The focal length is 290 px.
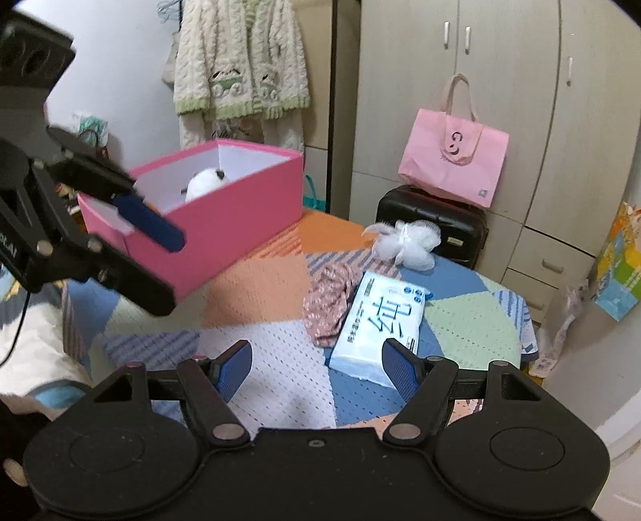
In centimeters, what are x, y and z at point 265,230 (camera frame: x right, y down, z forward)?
(-7.0, -6.7, 41.0)

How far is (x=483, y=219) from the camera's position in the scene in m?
0.841

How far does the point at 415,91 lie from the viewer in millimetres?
834

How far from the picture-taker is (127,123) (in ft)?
3.784

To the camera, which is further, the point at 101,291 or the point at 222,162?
the point at 222,162

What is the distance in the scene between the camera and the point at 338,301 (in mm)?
299

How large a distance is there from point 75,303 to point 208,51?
93.4cm

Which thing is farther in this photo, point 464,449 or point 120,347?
point 120,347

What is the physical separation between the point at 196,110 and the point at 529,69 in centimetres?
112.5

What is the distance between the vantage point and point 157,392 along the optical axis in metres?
0.081

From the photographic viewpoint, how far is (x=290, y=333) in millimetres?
296

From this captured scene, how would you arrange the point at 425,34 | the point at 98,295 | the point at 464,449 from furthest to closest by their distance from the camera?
1. the point at 425,34
2. the point at 98,295
3. the point at 464,449

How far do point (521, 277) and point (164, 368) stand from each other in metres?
1.188

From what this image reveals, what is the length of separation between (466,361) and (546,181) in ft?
2.870

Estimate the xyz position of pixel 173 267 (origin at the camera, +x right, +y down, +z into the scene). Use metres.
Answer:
(-0.153, -0.012, 0.297)

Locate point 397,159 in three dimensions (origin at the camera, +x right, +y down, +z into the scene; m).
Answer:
(0.303, -0.439, 1.013)

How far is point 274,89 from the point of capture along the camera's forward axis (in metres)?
1.018

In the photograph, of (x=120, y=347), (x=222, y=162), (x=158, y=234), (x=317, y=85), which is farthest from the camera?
(x=317, y=85)

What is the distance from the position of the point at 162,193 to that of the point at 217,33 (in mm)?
777

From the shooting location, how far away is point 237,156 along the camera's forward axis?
0.488 metres

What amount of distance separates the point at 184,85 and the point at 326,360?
1006 mm

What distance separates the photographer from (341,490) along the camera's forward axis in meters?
0.041
